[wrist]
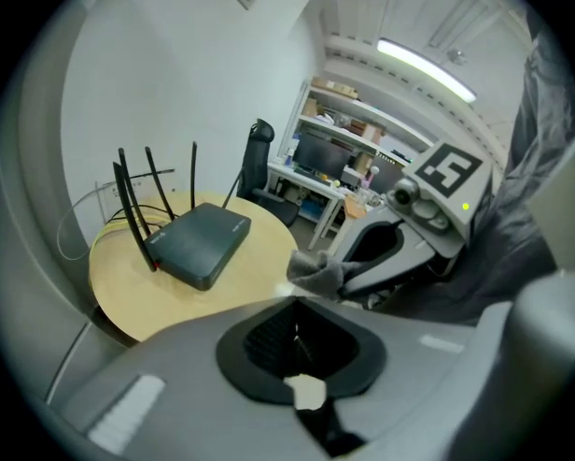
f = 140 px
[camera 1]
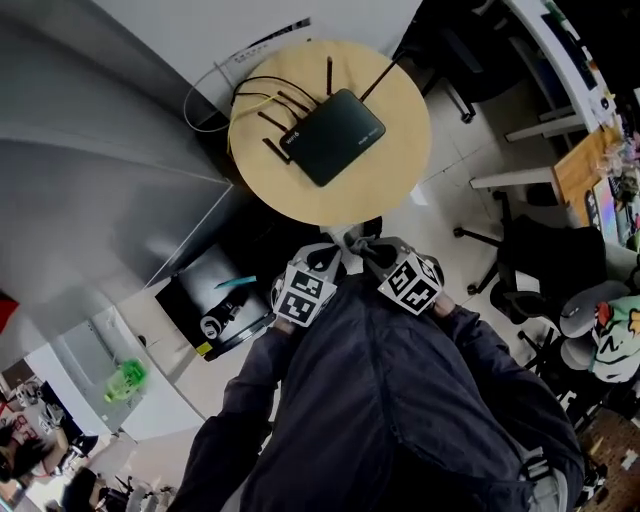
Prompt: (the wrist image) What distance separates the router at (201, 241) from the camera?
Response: Somewhere near 29 centimeters.

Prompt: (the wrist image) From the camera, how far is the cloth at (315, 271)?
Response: Around 12 centimeters.

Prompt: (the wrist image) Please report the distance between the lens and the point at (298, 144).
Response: 148 centimeters or so.

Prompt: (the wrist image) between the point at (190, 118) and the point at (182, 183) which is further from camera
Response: I think the point at (182, 183).

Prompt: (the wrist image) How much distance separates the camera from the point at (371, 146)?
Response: It's roughly 142 centimeters from the lens.

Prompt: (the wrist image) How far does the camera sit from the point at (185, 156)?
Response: Looks like 50 centimeters.

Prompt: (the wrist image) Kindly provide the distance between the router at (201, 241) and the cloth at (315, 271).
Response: Best guess: 27 centimeters.

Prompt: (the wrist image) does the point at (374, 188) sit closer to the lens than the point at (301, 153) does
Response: yes

